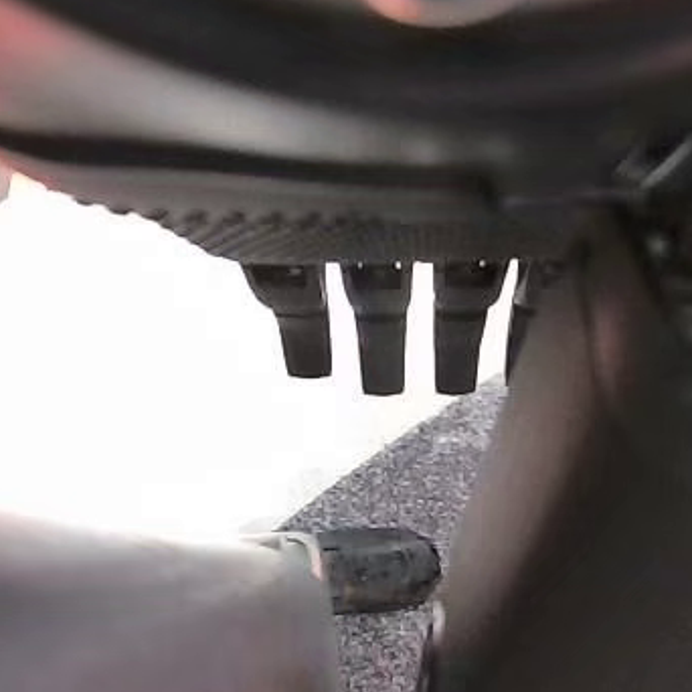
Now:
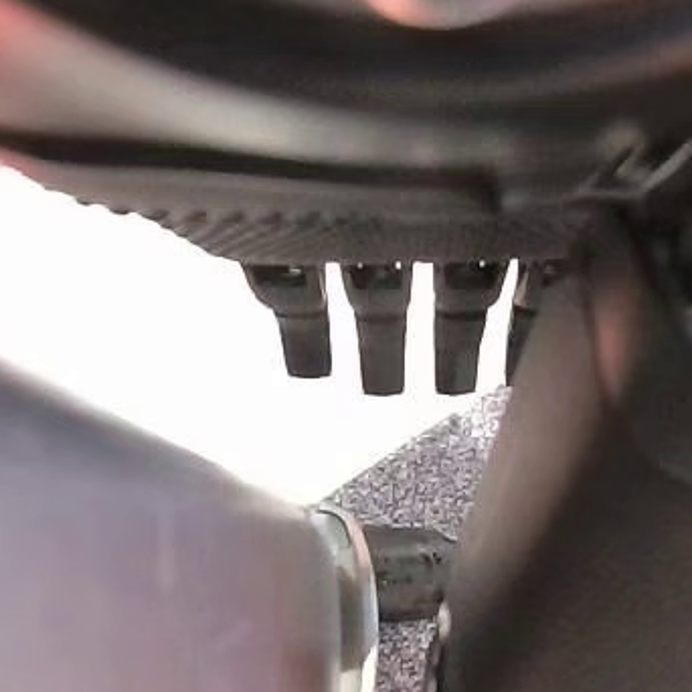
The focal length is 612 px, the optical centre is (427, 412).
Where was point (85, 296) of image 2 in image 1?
[78, 327]
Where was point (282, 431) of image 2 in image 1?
[266, 445]
